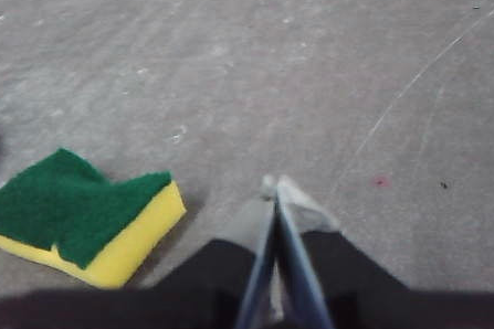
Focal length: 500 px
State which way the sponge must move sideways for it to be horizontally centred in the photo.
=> right
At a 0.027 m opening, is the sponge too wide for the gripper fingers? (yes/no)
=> yes
